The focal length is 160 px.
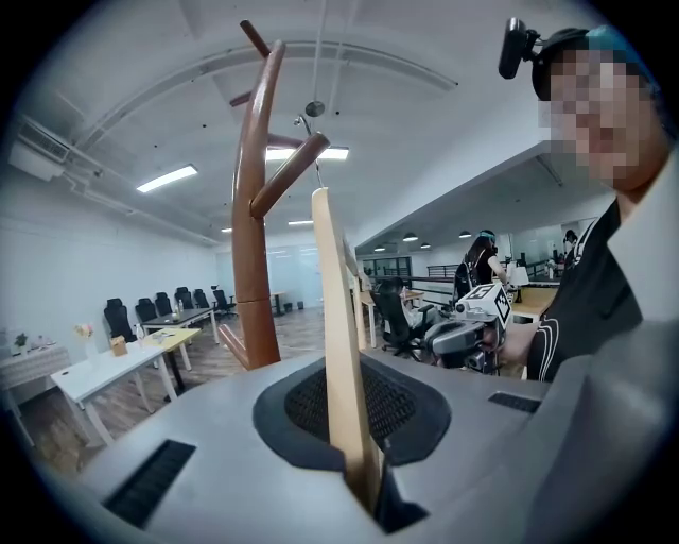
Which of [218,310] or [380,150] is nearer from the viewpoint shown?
[380,150]

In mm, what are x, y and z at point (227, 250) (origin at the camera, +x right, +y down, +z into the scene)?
(-4069, -741, 4984)

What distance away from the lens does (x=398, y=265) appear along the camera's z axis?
22.422 ft

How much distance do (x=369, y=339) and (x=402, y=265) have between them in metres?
4.997

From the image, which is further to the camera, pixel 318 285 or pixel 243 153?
pixel 318 285

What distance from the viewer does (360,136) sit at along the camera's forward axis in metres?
2.289

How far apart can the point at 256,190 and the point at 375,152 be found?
11.391 feet

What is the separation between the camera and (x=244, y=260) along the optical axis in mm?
129

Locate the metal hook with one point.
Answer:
[307,124]

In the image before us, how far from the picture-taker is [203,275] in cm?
427.2

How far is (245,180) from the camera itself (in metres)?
0.131

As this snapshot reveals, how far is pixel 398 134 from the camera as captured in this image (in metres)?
2.171

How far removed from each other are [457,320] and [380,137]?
319.7 cm

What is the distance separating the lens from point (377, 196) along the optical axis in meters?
3.845

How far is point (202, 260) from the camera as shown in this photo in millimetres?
4274

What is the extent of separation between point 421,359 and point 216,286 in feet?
20.196

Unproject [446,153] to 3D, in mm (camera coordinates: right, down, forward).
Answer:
(1355, -1532, 1593)

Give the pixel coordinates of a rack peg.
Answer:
[289,171]

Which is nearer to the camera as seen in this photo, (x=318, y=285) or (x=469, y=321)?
(x=469, y=321)
